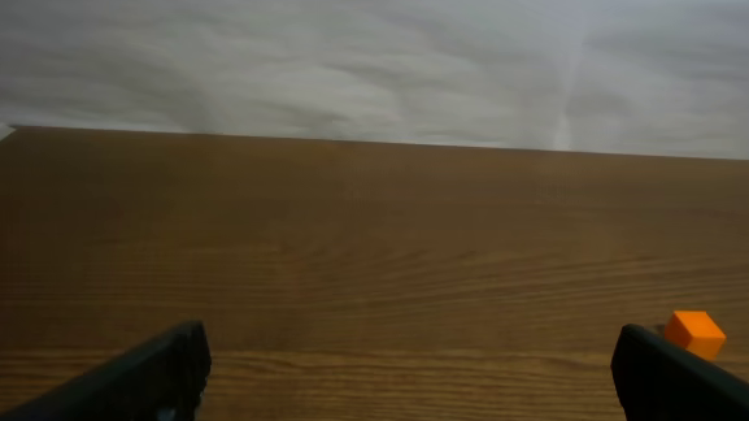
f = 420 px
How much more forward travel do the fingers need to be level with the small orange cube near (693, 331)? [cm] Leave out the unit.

17.4

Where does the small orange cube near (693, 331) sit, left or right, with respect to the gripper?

right

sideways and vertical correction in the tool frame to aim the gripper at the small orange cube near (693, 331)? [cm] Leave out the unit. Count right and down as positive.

[20.2, 15.5]

